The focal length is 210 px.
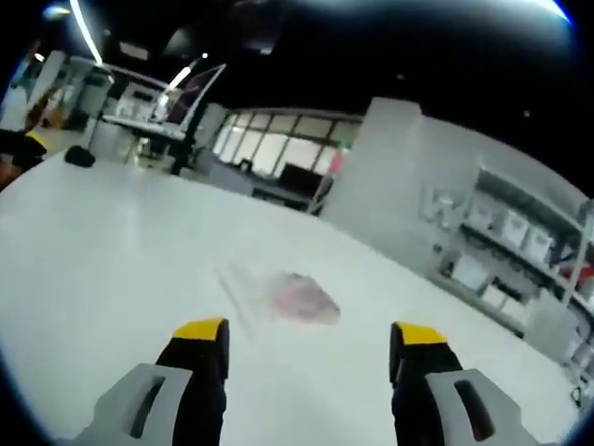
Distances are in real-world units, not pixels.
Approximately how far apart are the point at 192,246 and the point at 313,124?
4335 millimetres

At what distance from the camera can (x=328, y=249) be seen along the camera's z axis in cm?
58.8

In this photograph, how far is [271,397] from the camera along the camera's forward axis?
10.5 centimetres

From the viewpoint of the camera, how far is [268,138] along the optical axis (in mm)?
4652

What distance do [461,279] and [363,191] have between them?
64.04 inches

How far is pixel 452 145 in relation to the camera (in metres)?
2.044

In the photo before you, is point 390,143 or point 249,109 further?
point 249,109

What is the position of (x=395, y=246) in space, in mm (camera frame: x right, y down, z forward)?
(1198, 285, 2375)

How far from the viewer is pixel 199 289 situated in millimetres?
185

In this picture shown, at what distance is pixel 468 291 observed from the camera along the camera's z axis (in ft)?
4.734

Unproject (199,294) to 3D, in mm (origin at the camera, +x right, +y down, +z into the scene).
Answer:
(-93, 68, 179)

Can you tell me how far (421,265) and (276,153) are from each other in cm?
362.3

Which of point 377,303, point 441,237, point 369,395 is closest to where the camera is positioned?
point 369,395

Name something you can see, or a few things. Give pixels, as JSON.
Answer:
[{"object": "white table", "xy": [89, 247]}, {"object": "small clear resealable bag", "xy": [286, 297]}]

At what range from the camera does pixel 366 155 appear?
2660 mm

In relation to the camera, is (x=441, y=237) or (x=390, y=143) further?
(x=390, y=143)

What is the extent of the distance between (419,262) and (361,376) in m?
2.498

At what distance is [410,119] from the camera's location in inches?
92.00
